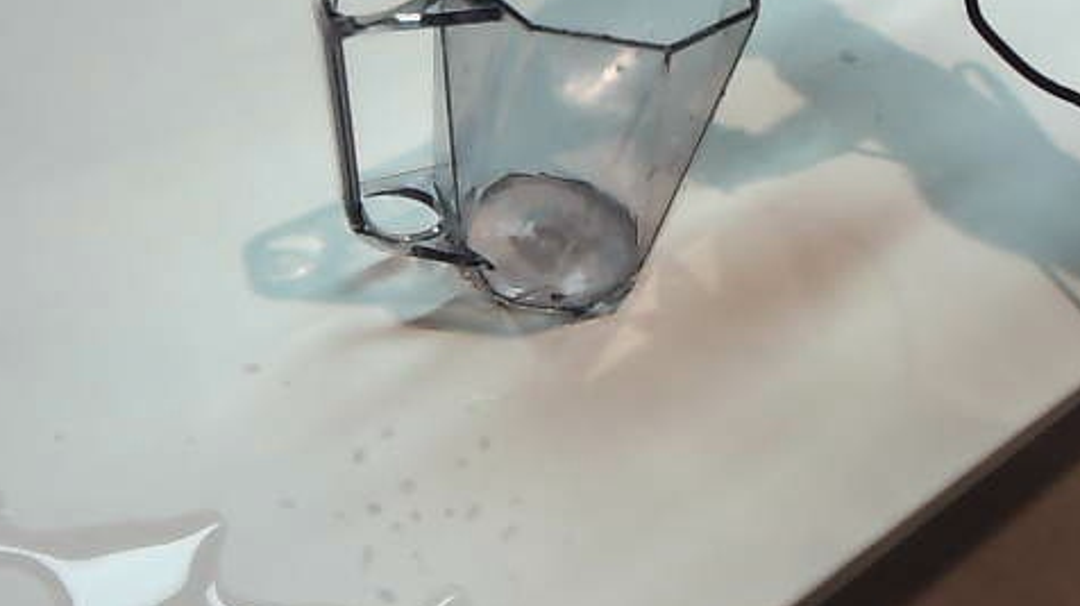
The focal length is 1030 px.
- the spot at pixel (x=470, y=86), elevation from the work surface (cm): 8
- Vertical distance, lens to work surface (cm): 23
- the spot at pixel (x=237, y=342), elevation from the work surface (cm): 0
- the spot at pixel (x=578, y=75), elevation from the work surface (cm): 9
